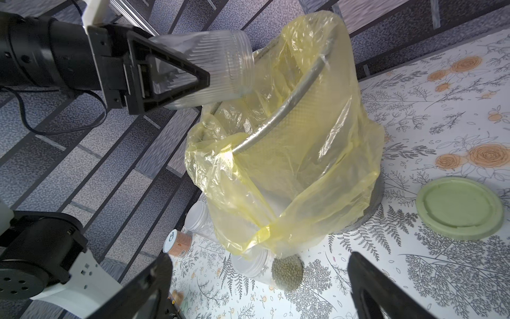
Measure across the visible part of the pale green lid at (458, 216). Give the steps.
True size ≈ 8.1 cm
Edge pixels: (457, 239), (462, 177)
Size in the image = √((462 − 457)² + (239 − 177)²) = 62 px
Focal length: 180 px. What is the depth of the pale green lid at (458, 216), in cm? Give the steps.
Distance from the camera = focal length × true size / size in the image = 180 × 8.1 / 62 = 23.5 cm
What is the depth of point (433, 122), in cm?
32.6
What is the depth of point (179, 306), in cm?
50.4
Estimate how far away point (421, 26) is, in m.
0.421
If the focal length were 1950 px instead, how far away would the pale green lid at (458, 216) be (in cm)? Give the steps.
Distance from the camera = focal length × true size / size in the image = 1950 × 8.1 / 62 = 254.8 cm
